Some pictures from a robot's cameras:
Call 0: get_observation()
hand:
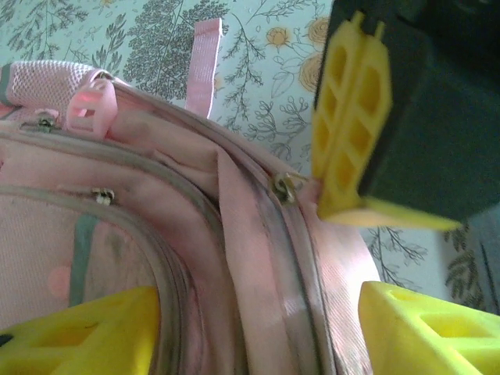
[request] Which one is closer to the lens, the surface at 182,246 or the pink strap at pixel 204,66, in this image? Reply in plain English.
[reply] The surface at 182,246 is in front.
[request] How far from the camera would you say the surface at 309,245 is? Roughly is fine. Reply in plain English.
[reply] The depth is 10 centimetres.
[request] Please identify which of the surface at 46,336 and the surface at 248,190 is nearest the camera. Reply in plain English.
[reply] The surface at 46,336 is closer.
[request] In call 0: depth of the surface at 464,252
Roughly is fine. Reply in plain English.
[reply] Approximately 18 centimetres.
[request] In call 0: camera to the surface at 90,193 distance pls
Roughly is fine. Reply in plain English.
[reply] Maybe 14 centimetres.
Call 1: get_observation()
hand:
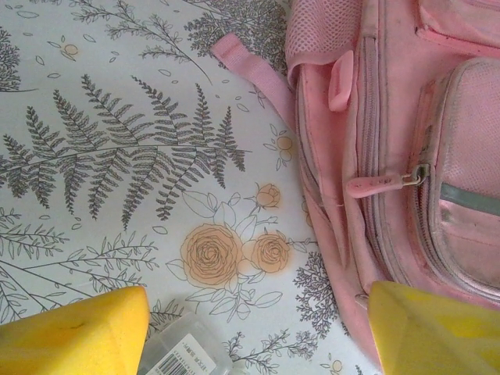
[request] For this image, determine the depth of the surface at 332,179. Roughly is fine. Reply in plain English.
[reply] The depth is 20 centimetres.
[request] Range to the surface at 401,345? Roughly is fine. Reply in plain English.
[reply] The depth is 7 centimetres.
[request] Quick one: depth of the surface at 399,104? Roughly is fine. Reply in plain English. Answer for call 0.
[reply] I'd estimate 6 centimetres.
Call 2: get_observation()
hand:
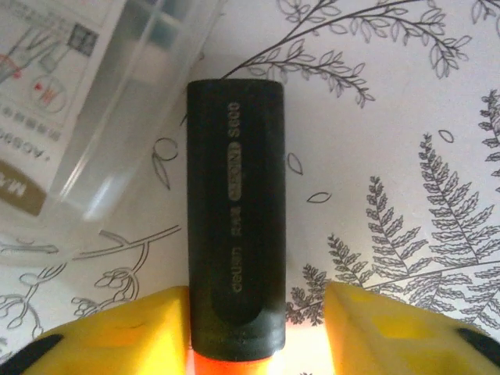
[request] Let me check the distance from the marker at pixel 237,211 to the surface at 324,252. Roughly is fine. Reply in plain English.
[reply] Best guess: 3 centimetres.
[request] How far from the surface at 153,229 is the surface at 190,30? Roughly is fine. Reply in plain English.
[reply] About 6 centimetres apart.
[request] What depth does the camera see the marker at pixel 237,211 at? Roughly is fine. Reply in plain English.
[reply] It's 8 centimetres away.
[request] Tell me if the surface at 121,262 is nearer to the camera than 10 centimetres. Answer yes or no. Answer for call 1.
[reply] no
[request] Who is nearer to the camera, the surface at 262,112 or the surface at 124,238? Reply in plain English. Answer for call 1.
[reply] The surface at 124,238 is closest.
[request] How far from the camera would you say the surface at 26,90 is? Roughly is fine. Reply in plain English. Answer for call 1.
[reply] It's 18 centimetres away.
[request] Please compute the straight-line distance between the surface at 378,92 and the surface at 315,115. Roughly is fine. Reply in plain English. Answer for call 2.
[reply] approx 2 centimetres
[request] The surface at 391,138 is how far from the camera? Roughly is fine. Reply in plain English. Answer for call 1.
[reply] 18 centimetres or so.
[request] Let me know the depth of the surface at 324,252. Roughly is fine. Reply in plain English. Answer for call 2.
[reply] That's 9 centimetres.
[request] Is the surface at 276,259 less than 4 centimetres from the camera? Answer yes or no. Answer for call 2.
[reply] no
